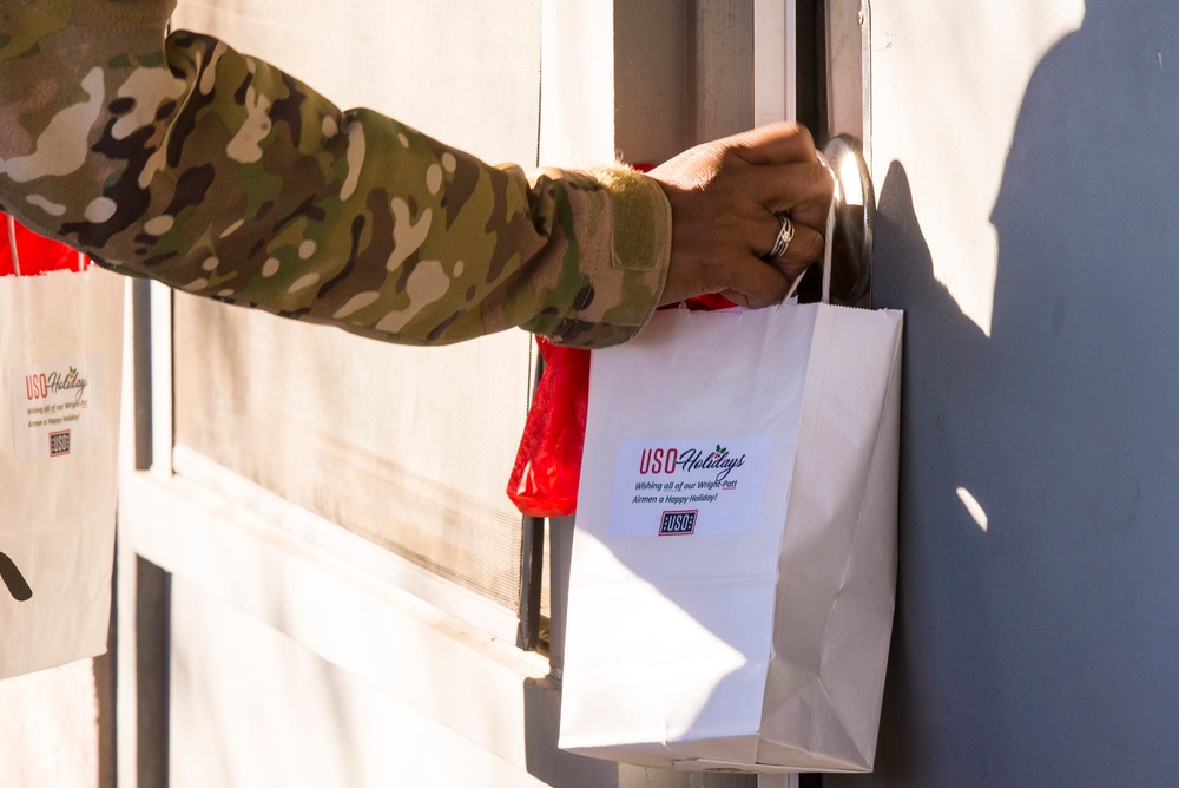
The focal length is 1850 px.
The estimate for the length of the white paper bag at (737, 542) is 264 mm.
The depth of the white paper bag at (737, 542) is 1040 mm.
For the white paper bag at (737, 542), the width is 181 mm.
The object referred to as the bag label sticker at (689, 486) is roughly 92 mm long.
